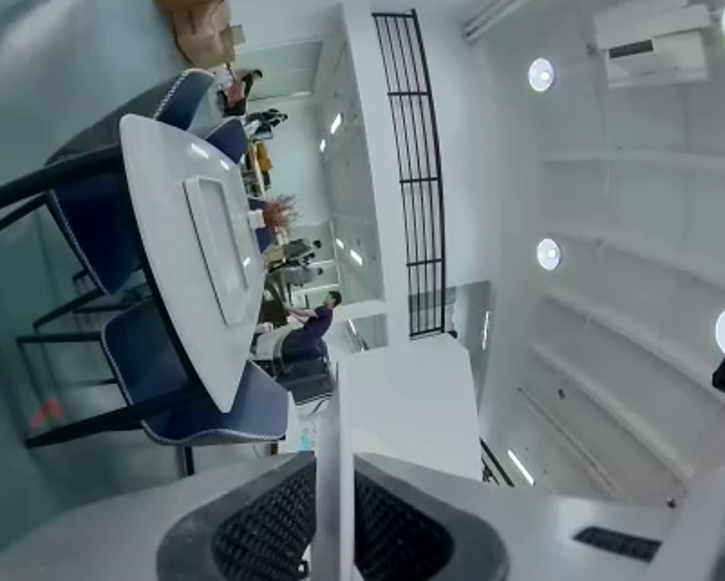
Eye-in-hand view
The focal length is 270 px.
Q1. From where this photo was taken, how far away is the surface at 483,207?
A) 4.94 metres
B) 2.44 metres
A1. A

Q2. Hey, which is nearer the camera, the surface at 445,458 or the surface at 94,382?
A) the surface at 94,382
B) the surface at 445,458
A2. A

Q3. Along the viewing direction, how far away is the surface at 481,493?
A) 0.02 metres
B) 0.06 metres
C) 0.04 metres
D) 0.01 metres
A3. B

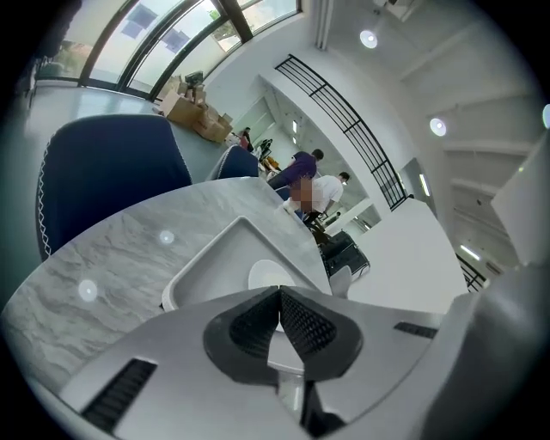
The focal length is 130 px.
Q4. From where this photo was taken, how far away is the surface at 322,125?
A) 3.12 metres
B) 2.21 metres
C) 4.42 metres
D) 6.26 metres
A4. A

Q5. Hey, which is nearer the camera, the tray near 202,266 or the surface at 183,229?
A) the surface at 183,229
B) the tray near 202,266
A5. B

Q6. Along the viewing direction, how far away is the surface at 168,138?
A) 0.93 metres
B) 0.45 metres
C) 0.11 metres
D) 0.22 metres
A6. D

